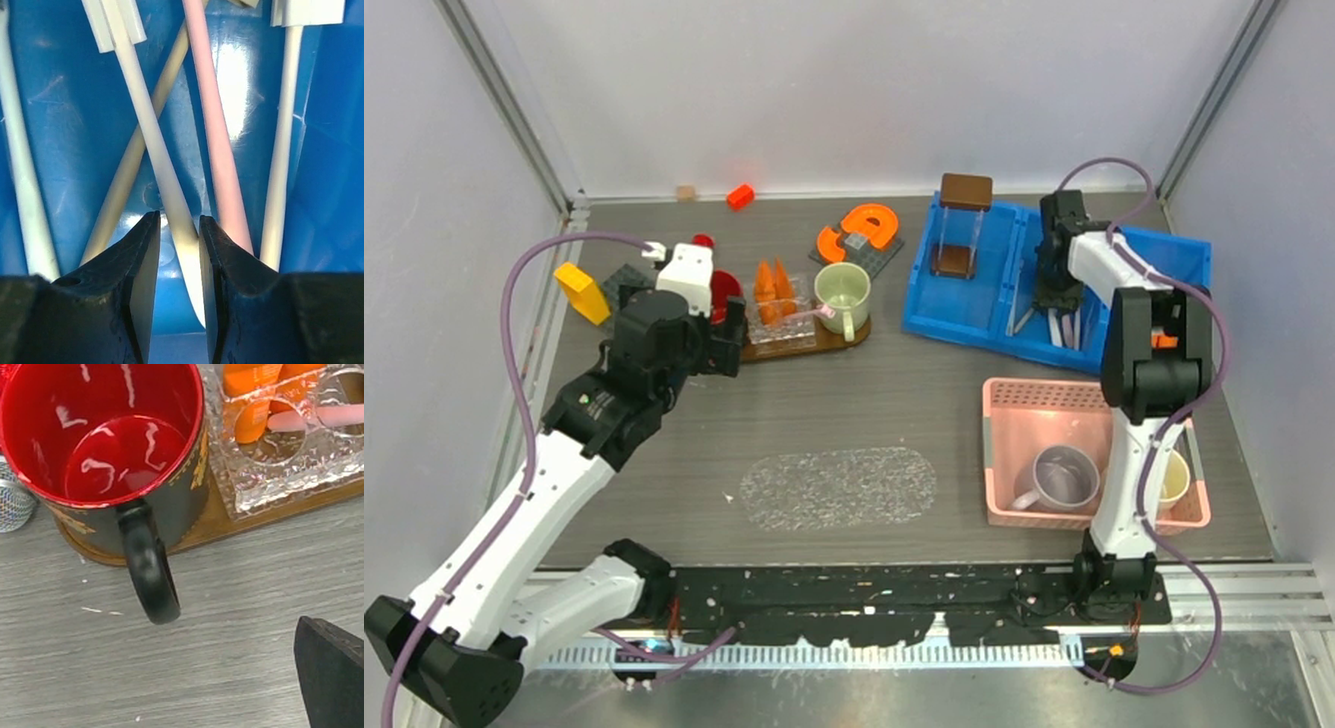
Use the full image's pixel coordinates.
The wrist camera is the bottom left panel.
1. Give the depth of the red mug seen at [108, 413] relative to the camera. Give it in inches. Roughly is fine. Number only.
14
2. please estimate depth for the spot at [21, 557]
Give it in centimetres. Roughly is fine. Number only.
41
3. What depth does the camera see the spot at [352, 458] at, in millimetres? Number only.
304
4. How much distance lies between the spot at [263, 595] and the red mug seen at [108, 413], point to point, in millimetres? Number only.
159
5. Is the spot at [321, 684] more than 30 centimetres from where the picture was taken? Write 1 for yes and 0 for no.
0
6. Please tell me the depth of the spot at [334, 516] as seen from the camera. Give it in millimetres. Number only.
396
